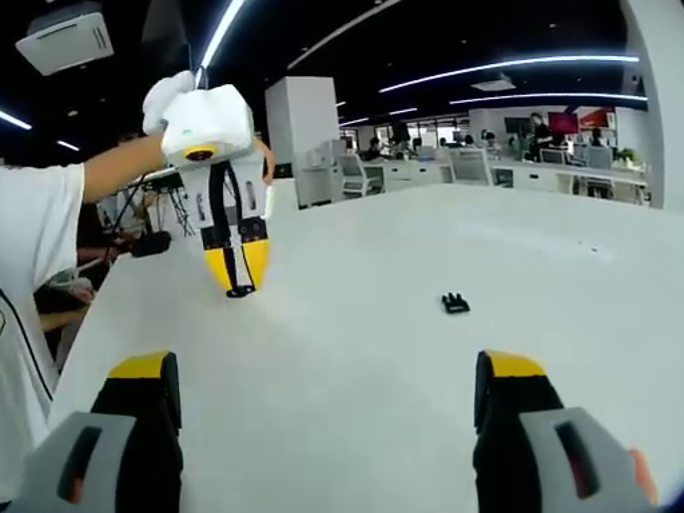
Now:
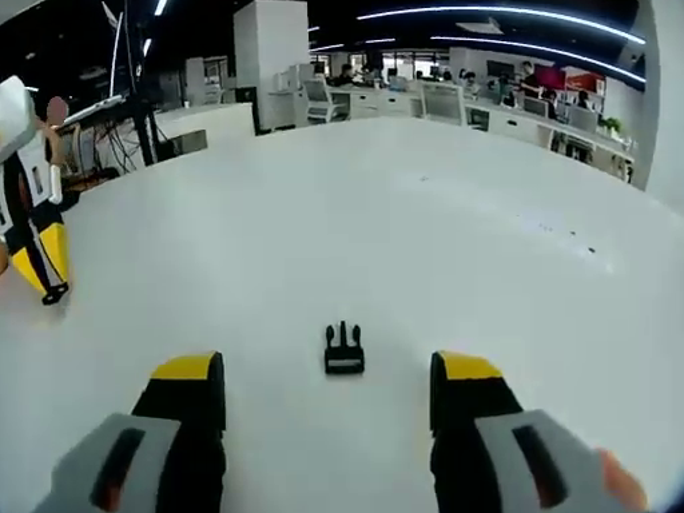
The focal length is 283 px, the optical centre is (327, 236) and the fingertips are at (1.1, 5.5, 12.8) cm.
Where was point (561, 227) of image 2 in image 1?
[587, 248]
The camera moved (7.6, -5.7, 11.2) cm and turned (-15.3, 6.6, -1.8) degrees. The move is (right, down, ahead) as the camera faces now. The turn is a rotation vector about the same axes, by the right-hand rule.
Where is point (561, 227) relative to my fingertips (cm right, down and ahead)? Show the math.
In image 1: (587, 248)
Lens distortion: too large to triangulate
Depth by eye ≈ 22.8 cm
Right of the camera ≈ 25.3 cm
Down from the camera ≈ -0.9 cm
From the fingertips = (right, down, depth) - fingertips = (25.3, -0.9, 22.8) - (1.1, 5.5, 12.8) = (24.2, -6.4, 10.0) cm
Between the fingers? no
